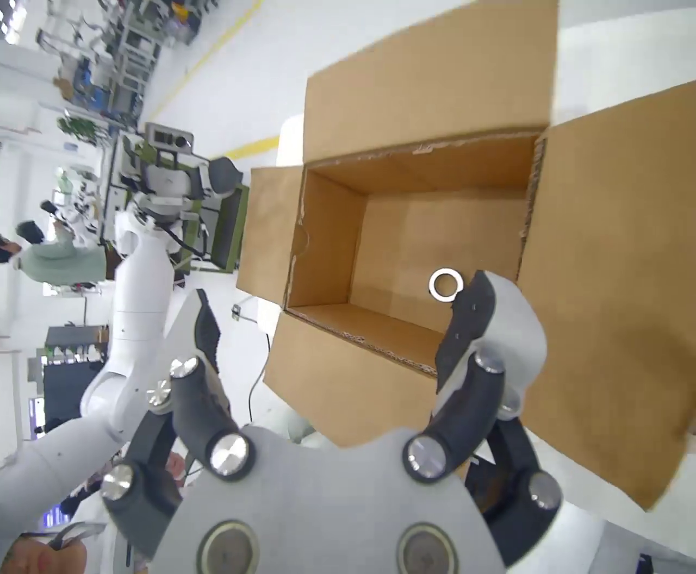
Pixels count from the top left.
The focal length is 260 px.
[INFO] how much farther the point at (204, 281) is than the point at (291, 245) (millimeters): 2039
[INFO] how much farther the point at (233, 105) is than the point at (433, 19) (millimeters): 2118
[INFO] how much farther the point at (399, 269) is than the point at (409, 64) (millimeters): 197
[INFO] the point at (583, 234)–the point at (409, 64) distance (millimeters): 232
